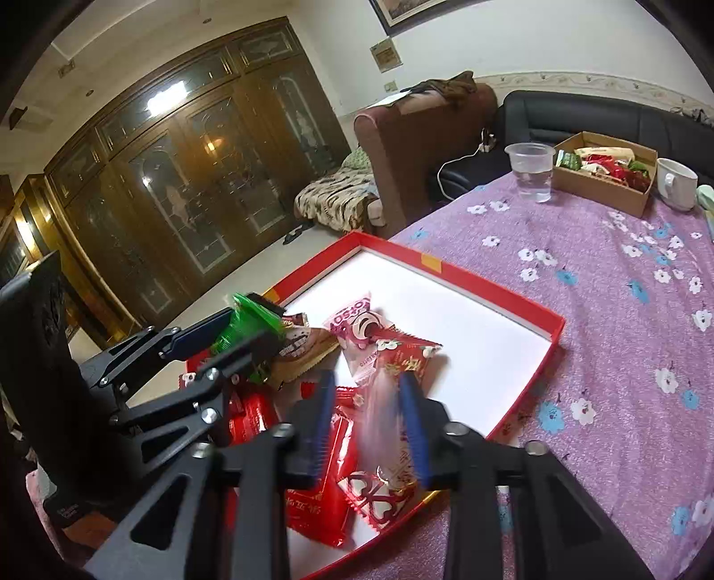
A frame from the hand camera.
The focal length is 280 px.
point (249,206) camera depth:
9 feet
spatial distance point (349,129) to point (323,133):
1 foot
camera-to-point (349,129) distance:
9 feet
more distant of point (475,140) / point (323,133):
Point (323,133)
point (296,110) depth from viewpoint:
8 feet
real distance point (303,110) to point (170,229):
7 feet
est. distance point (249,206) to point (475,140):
8 feet
